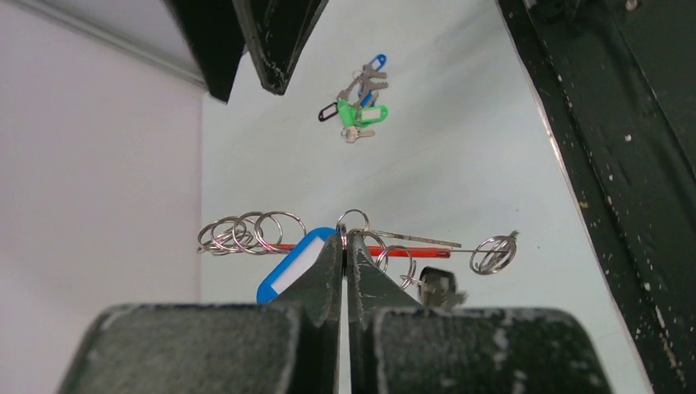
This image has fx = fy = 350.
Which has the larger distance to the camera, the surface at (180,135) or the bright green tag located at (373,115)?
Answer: The surface at (180,135)
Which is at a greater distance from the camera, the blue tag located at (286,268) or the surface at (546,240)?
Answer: The surface at (546,240)
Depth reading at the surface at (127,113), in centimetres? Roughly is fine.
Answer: 76 cm
